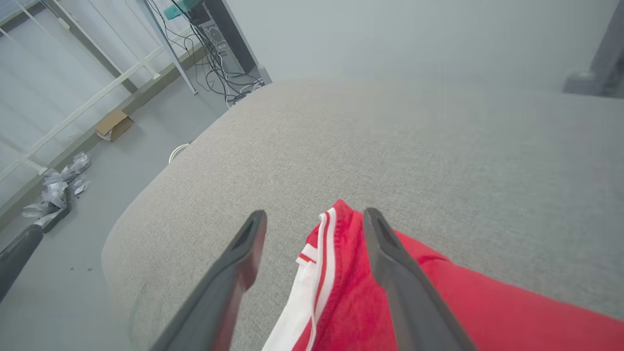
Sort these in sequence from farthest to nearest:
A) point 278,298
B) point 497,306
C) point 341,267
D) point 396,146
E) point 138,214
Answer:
point 138,214, point 396,146, point 278,298, point 341,267, point 497,306

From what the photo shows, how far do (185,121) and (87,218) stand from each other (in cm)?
74.9

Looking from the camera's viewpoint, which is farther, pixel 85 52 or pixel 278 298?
pixel 85 52

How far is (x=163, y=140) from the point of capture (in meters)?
1.437

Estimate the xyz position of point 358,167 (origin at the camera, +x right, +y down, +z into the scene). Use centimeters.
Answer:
(4.9, -2.9, 25.1)

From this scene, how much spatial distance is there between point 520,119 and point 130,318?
1.545ft

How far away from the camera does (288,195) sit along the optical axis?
26.6 centimetres

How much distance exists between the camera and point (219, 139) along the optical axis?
1.398 feet

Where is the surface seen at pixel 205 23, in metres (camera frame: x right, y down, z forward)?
(-0.516, -0.838, 1.147)

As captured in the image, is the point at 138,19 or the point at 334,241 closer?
the point at 334,241

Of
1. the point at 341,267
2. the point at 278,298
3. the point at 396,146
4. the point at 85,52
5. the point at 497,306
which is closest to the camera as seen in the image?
the point at 497,306

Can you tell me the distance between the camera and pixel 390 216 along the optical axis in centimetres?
20.3

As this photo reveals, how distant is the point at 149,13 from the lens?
111.9 cm

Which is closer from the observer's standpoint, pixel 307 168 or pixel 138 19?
pixel 307 168

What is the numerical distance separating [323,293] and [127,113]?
226.0 cm

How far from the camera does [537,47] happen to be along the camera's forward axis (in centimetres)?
40.1

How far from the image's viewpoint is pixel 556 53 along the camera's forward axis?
391 mm

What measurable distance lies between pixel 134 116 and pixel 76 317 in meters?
1.538

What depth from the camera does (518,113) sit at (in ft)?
0.742

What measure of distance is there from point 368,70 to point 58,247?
170.0cm

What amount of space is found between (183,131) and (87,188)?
0.725 metres

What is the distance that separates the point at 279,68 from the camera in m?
0.889

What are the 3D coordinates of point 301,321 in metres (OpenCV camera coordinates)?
(-0.007, 0.083, 0.158)
